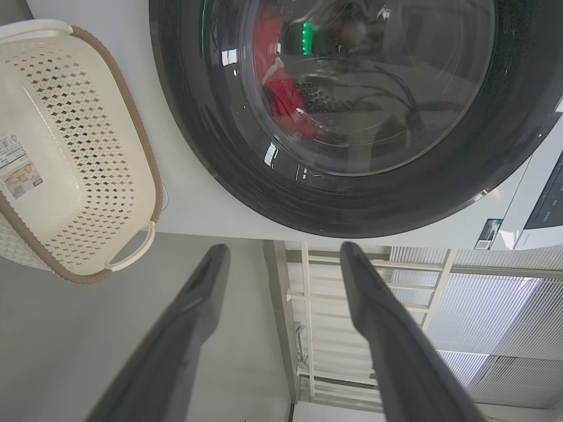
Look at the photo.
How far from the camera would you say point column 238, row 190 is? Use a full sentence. From where the picture was taken, point column 238, row 190 is about 44.6 cm away.
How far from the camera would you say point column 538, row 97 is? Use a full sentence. From where the picture was taken, point column 538, row 97 is about 30.5 cm away.
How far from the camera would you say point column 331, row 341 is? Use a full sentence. From where the picture was taken, point column 331, row 341 is about 209.9 cm away.
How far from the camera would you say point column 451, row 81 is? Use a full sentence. From where the picture was taken, point column 451, row 81 is about 37.4 cm away.
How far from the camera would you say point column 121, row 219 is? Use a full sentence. From where the picture was taken, point column 121, row 219 is about 48.5 cm away.
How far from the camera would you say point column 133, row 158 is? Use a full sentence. From where the picture was taken, point column 133, row 158 is about 47.5 cm away.
